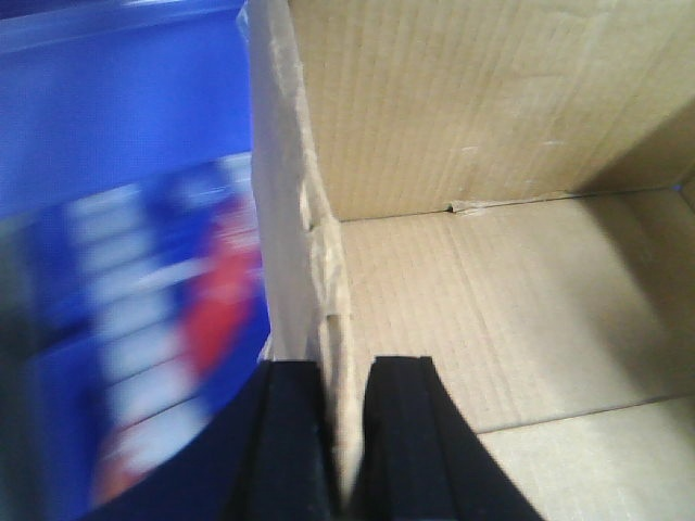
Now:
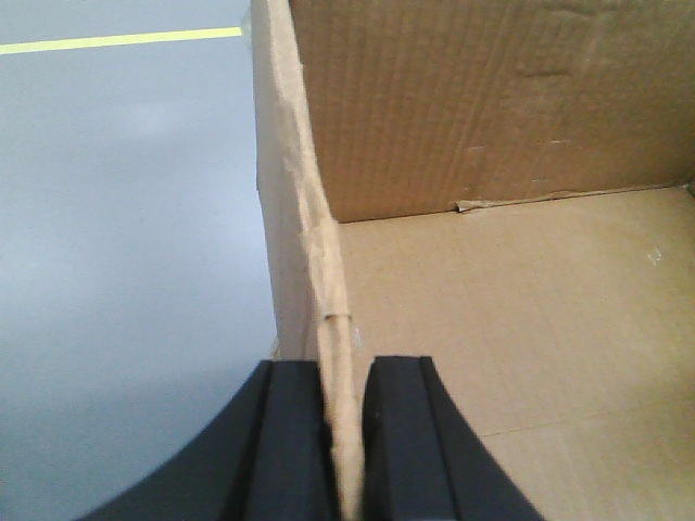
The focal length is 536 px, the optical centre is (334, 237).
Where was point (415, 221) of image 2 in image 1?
[410, 221]
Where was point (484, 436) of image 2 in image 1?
[480, 435]
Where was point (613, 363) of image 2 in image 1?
[606, 362]
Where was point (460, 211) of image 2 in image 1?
[454, 211]
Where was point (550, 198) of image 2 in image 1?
[542, 199]
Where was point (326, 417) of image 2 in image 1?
moved
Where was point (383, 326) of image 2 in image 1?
[379, 325]
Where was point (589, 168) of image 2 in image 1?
[582, 169]
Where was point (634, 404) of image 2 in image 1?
[627, 403]
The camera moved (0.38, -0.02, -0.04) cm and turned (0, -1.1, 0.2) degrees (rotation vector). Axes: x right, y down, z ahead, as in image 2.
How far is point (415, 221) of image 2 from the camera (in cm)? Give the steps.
Same point in image 1: (410, 221)
Lens distortion: small
Without the rotation = (410, 221) rotated by (0, 1.1, -0.2) degrees = (420, 221)
Parallax in x = 420 - 415 = 5 px, too small to triangulate
Depth by eye ~ 36.1 cm
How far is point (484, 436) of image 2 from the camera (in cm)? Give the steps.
Same point in image 1: (480, 435)
Lens distortion: small
Without the rotation = (480, 435) rotated by (0, 1.1, -0.2) degrees = (492, 436)
Parallax in x = 492 - 484 = 8 px, too small to triangulate
Depth by eye ~ 27.8 cm
